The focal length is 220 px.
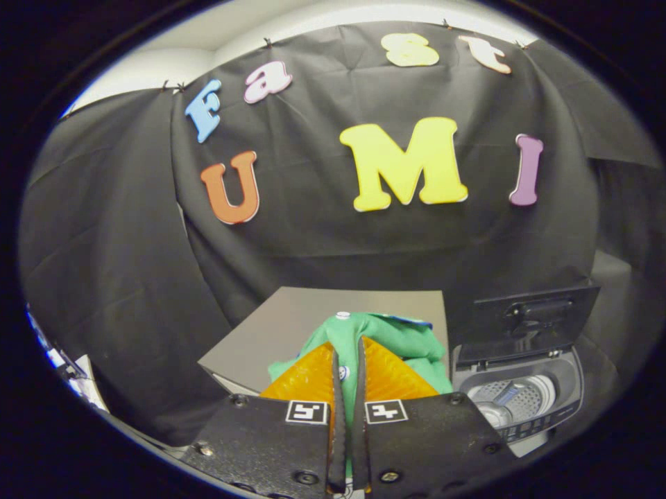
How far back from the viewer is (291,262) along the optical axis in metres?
0.890

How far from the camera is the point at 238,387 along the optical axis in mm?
269

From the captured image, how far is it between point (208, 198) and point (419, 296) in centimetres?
95.4

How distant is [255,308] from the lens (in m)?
1.055

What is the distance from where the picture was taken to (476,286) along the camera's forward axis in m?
0.755

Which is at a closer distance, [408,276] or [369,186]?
[369,186]

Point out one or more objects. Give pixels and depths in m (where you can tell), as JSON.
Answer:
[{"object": "control panel", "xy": [536, 423]}, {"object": "green garment", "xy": [401, 339]}, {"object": "small top-loading washing machine", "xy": [519, 398]}, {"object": "grey table", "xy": [290, 326], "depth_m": 0.398}, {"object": "black cloth wall", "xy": [318, 242], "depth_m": 0.816}]

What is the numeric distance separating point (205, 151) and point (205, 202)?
27.5 centimetres

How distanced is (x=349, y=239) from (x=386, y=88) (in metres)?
0.629

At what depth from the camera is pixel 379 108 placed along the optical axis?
558mm

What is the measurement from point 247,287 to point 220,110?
966mm

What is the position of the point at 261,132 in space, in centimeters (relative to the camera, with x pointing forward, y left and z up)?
(69.6, 27.7, 50.3)

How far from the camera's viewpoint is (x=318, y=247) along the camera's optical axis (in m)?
0.823

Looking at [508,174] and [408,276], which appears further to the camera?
[408,276]

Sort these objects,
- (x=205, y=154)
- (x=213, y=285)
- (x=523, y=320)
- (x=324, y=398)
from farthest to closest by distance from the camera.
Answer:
(x=213, y=285), (x=205, y=154), (x=523, y=320), (x=324, y=398)

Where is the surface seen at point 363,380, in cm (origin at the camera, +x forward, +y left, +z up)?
(8.9, -1.3, -7.3)

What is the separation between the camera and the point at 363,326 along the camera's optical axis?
15.0 cm

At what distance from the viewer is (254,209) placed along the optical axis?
82.9 cm
